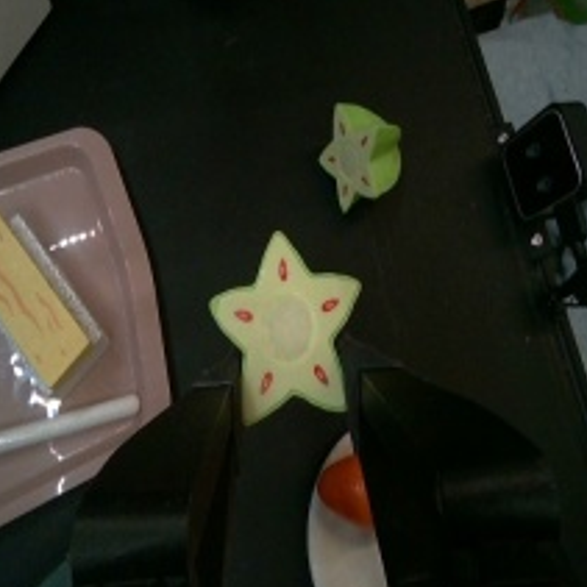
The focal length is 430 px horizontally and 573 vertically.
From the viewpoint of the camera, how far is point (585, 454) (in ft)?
0.930

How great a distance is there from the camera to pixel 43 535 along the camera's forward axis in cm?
22.0

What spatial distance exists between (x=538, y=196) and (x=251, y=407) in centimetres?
25.4

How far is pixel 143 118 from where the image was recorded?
276mm

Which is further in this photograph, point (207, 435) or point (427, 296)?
point (427, 296)

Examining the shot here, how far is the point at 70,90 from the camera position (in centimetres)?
27.1

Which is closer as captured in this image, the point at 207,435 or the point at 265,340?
the point at 207,435

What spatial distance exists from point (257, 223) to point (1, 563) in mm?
198

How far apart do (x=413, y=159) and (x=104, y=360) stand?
8.82 inches

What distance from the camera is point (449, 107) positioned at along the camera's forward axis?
0.319 metres

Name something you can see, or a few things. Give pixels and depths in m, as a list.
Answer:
- pink tray (118, 271): 0.252 m
- black table (468, 299): 0.291 m

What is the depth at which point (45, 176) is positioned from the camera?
0.836ft

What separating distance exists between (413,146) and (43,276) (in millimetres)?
242

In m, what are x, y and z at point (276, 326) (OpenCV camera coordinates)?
(-0.005, 0.008, 0.132)

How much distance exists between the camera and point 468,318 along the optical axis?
288mm

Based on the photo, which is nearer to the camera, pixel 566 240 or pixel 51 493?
pixel 51 493

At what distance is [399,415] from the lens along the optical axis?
9.3 centimetres

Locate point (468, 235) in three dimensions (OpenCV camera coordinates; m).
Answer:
(0.119, -0.030, 0.301)
